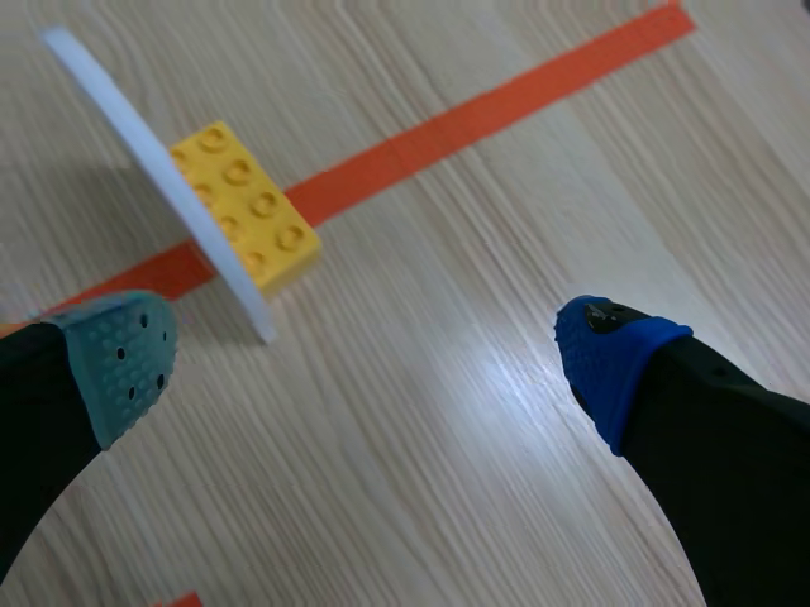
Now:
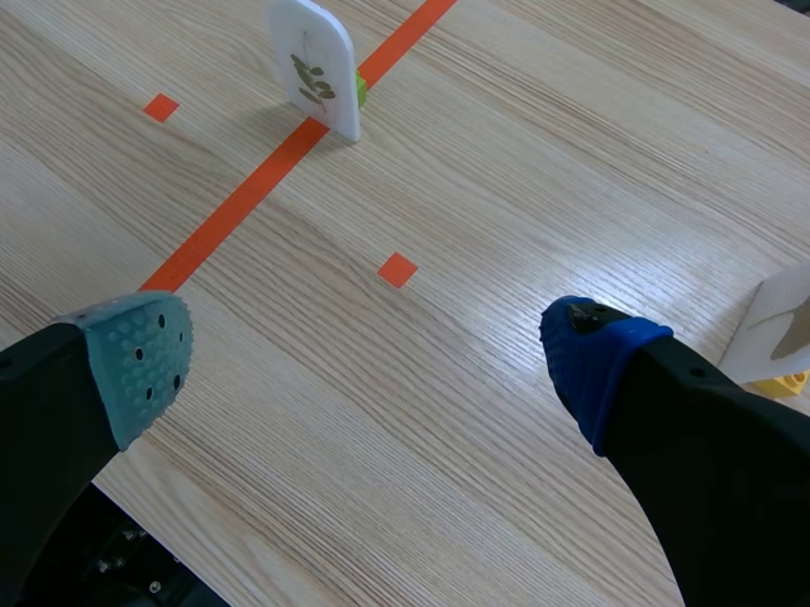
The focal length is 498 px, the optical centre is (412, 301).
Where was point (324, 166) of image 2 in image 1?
hidden
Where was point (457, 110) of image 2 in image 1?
[439, 327]
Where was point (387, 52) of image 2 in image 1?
[374, 165]
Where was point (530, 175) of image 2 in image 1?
[506, 508]
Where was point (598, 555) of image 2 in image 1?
out of view
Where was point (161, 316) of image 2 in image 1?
on the gripper
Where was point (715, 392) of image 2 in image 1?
on the gripper
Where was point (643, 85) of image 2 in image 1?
hidden
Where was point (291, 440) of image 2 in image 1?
out of view
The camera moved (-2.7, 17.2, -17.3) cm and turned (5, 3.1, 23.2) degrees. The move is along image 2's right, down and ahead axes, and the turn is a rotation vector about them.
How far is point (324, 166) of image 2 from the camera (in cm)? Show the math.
Match in image 1: hidden, so can't triangulate
Depth ≈ 36.0 cm
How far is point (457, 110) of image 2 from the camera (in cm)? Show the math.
Match in image 1: (439, 327)
Lens distortion: small
Corrected for the turn = (439, 327) rotated by (-5, -3.1, -23.2) degrees = (430, 362)
Parallax in y = 362 - 110 = 252 px
Pixels from centre = 362 - 301 = 61 px
Depth = (focal length * move down - pixels from centre * move ahead) / parallax = (498 * 17.2 - 61 * (-17.3)) / 252 = (8565.6 - (-1055.3)) / 252 = 9620.9 / 252 = 38.2 cm
